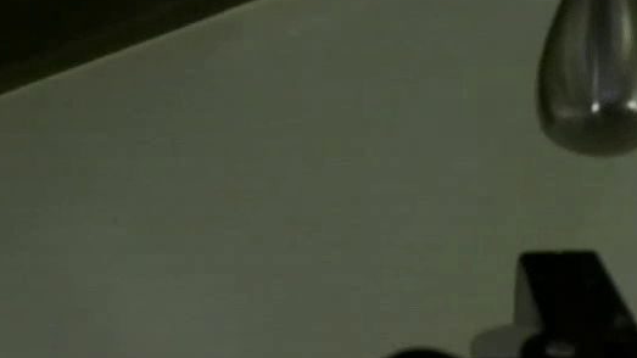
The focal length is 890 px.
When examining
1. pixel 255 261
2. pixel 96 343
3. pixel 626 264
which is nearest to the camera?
pixel 626 264

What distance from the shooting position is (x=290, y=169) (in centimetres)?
38.2

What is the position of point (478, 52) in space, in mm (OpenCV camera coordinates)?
(62, -49, 344)

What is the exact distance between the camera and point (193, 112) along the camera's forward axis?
1.366 ft

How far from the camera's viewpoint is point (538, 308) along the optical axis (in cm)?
14.3

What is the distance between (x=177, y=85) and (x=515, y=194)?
0.578ft

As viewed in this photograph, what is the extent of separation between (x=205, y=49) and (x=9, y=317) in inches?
6.59

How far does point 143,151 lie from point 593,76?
291mm

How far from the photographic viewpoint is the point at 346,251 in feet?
1.182

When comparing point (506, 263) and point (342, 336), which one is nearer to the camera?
point (506, 263)

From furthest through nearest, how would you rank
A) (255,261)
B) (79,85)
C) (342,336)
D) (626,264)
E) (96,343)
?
1. (79,85)
2. (96,343)
3. (255,261)
4. (342,336)
5. (626,264)

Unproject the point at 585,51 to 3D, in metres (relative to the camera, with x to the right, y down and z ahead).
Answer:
(0.052, -0.025, 0.173)

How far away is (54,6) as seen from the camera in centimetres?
45.1

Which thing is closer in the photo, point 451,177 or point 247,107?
point 451,177

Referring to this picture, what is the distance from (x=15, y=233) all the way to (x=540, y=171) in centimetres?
27.5

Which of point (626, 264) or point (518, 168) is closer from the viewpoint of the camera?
point (626, 264)

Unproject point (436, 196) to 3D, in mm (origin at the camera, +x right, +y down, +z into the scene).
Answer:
(46, 7, 343)

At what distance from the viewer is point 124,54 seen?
1.465ft

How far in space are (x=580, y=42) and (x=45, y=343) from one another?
1.112 ft

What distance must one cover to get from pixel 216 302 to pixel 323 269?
5.5 cm

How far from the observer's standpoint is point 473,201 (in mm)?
334

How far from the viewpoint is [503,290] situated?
12.63 inches

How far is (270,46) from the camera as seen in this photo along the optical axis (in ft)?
1.310
